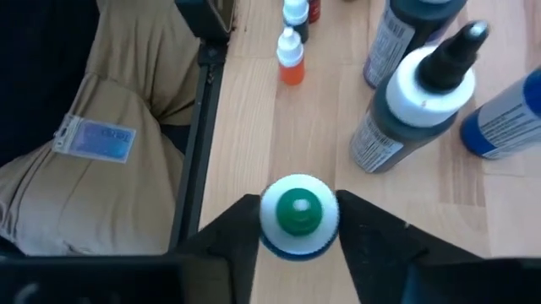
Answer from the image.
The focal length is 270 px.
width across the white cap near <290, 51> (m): 0.016
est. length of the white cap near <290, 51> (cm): 2.4
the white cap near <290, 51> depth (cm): 17.4
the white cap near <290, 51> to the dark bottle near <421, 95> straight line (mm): 100
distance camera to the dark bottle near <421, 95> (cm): 9.5
